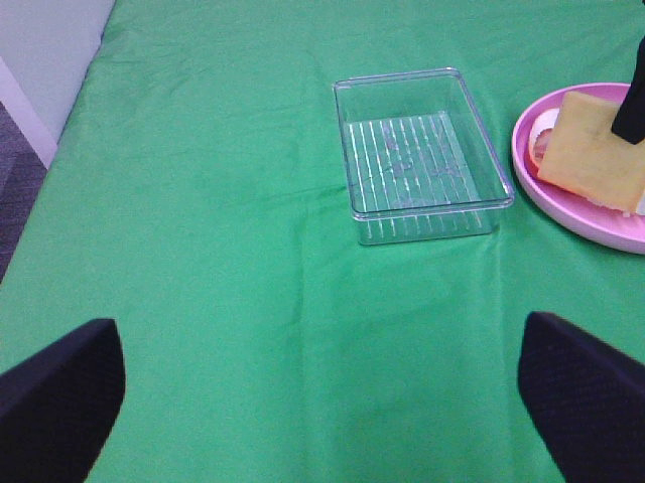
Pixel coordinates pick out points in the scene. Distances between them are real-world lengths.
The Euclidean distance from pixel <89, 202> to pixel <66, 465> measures 44.4 cm.
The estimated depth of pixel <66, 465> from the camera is 9.6 cm.
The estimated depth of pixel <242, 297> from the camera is 41.6 cm.
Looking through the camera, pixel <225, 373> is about 37.6 cm away.
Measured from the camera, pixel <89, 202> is 49.6 cm away.
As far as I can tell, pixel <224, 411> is 35.9 cm from the camera.
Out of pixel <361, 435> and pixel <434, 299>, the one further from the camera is pixel <434, 299>.
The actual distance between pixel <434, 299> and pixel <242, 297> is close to 15.9 cm.
